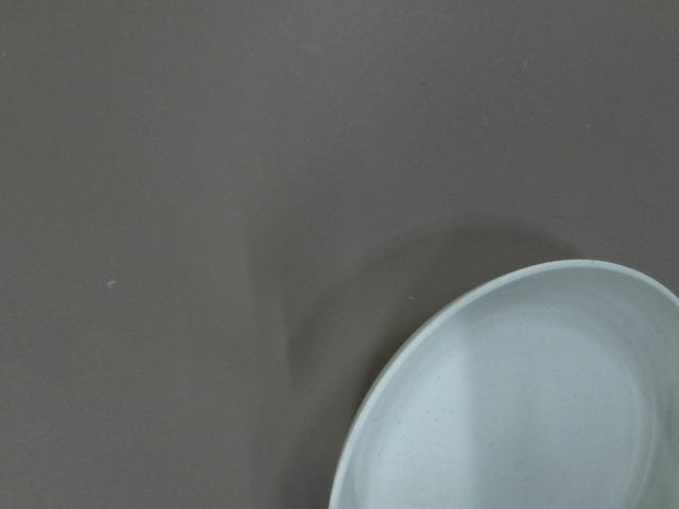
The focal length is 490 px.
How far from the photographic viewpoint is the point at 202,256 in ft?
0.587

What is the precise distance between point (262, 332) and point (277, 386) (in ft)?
0.075

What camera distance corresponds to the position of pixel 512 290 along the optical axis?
206 millimetres

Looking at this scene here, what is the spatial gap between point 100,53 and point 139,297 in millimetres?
82

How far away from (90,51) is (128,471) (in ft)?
0.482

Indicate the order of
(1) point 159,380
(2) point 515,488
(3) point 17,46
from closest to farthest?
1. (3) point 17,46
2. (1) point 159,380
3. (2) point 515,488

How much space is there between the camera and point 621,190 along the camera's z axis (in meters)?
0.236

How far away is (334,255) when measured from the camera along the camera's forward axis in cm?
19.5

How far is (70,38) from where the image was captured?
0.158 metres

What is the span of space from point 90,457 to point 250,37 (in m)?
0.160

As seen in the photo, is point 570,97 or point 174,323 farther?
point 570,97

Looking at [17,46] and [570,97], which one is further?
[570,97]

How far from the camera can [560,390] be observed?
232 mm

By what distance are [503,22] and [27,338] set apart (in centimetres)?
21.7

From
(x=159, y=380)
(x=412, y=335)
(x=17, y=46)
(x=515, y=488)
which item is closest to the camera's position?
(x=17, y=46)

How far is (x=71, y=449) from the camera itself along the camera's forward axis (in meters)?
0.173

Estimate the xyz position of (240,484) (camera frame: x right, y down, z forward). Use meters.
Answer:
(-0.039, 0.089, 0.194)

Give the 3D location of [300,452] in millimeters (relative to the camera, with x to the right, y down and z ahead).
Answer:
(-16, 79, 200)

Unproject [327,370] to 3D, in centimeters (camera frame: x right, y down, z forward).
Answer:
(-0.5, 4.6, 20.0)

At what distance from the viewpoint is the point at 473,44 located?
20.2 centimetres

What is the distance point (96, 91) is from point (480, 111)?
14.6 centimetres

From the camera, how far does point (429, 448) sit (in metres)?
0.213

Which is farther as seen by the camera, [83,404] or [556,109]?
[556,109]
